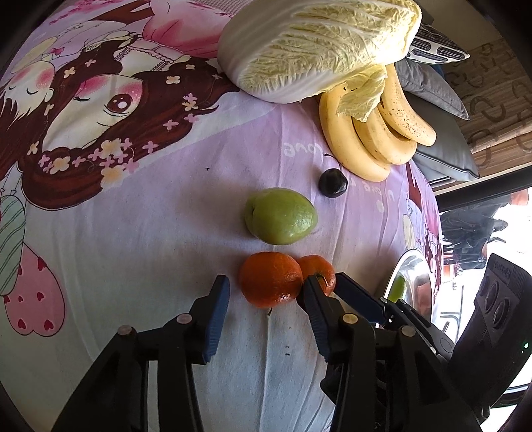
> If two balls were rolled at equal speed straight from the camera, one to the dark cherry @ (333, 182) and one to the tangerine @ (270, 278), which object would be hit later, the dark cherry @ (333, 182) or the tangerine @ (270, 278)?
the dark cherry
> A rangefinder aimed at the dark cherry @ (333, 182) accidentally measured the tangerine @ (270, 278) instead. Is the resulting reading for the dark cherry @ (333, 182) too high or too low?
too low
